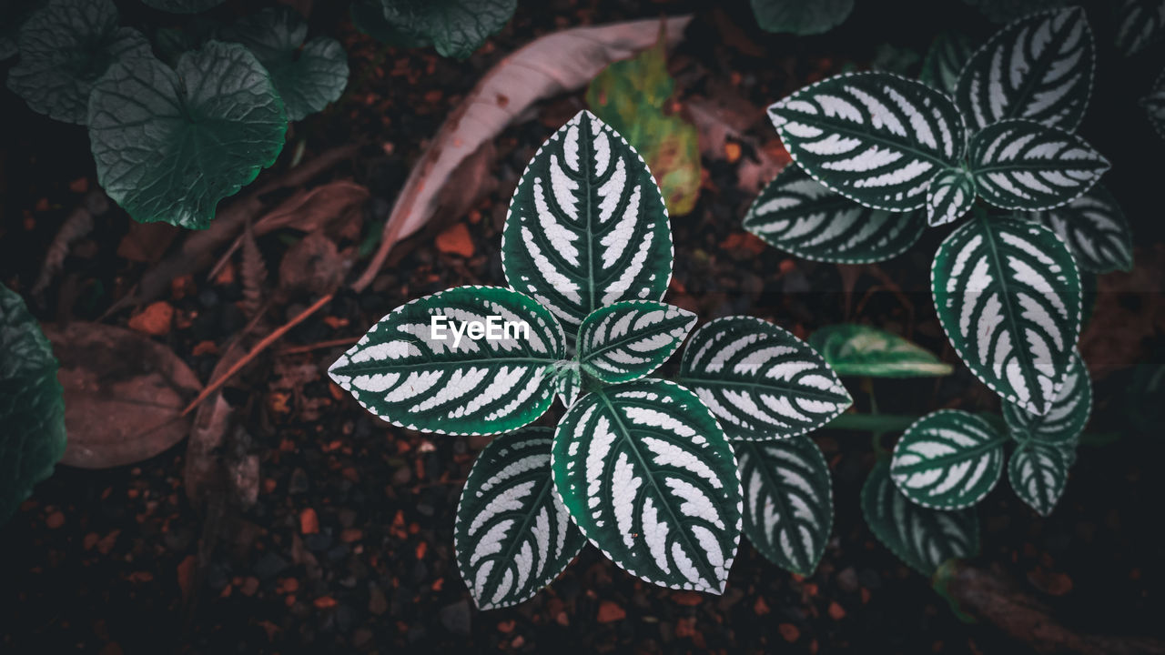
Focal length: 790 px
> Along the viewing direction, how far away is the dark green leaf at (184,132) (mm)? Leave out the unit.
195
> Estimate how far from the lens the rosette of leaves at (608,395) is. Report lengths in mm. Leave out the unit.
179
> Where along the depth axis is the silver patterned leaf at (586,225), counting from the camera (mm)? Leave out the unit.
172
> how far the white and green striped leaf at (460,368) from the dark green leaf at (184,132)
Report lengths in mm. Leave out the unit.
97
> Compute the depth of the white and green striped leaf at (460,368) in camera coordinates. Report lengths in mm. Leave out the unit.
167
